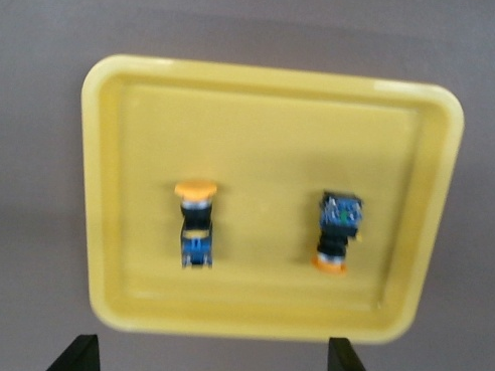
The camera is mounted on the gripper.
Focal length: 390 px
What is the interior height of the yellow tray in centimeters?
2.3
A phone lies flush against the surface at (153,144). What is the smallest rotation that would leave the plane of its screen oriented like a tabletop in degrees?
1
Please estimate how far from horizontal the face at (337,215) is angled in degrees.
13
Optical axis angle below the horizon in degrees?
75
